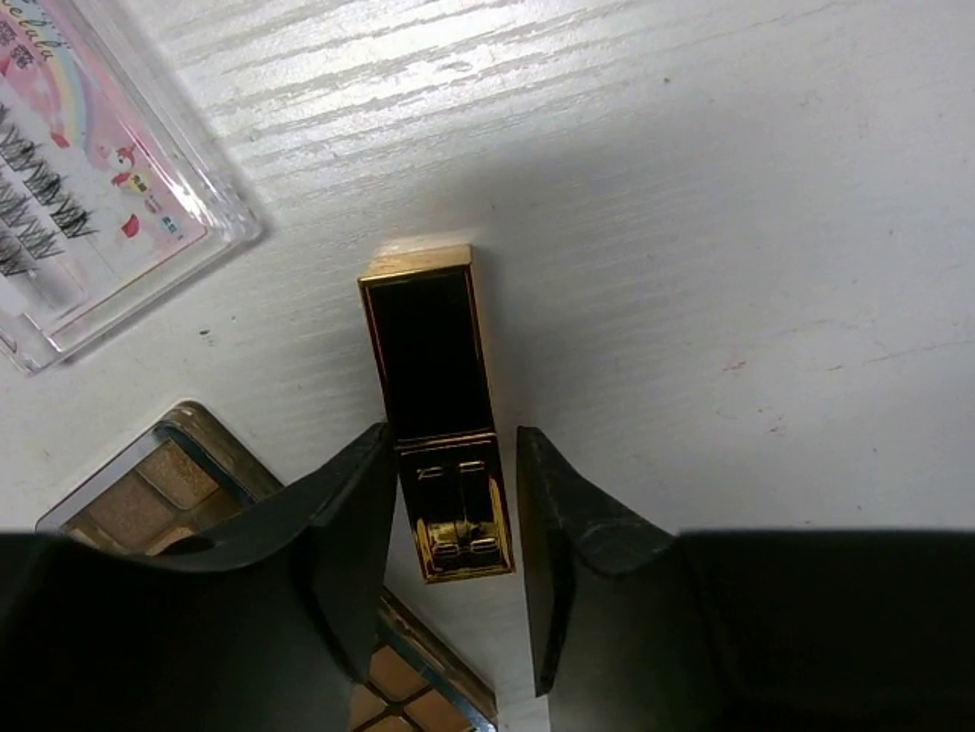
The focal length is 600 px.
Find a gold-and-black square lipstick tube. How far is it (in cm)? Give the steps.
Position in the image: (433, 353)
Edge pixels: (388, 418), (490, 404)
Span in pixels = sqrt((490 - 388)**2 + (418 - 404)**2) = 103 px
Actual span ~ 2.2 cm
Distance = focal length * actual span / span in pixels = 600 * 2.2 / 103 = 12.8 cm
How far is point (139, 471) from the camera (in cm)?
14.9
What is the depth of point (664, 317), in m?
0.142
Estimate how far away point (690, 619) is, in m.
0.037
